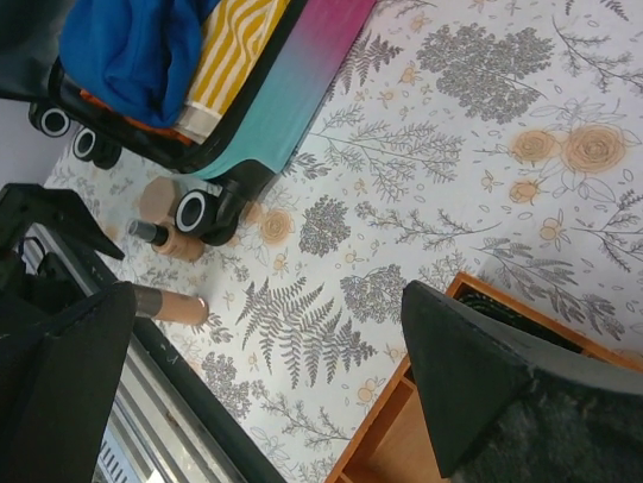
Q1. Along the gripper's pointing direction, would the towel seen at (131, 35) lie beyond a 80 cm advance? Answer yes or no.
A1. No.

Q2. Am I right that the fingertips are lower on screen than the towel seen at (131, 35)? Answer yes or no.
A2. Yes.

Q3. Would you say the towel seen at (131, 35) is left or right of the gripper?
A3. left

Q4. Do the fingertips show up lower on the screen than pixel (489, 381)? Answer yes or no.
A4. No.

